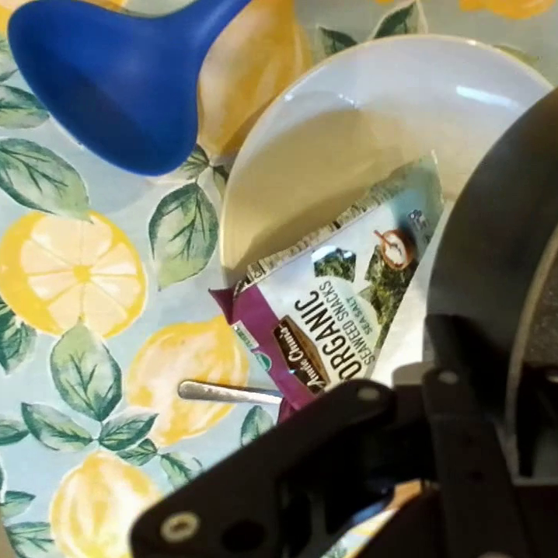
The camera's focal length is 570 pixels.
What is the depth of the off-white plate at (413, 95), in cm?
29.8
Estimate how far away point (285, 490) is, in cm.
9.3
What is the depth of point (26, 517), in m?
0.35
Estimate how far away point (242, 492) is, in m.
0.09
